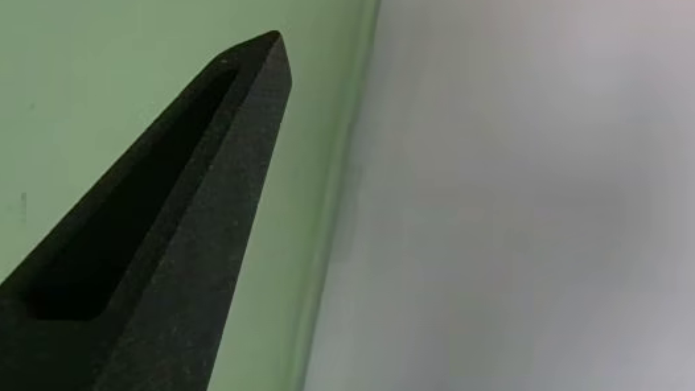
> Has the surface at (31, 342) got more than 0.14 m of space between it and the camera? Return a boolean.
false
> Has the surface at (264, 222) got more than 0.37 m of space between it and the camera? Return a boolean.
false
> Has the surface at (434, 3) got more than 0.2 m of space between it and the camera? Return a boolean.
true
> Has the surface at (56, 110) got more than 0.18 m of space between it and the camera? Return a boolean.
true
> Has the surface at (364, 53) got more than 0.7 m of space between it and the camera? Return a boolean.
false
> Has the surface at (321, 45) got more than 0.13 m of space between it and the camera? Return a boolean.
true
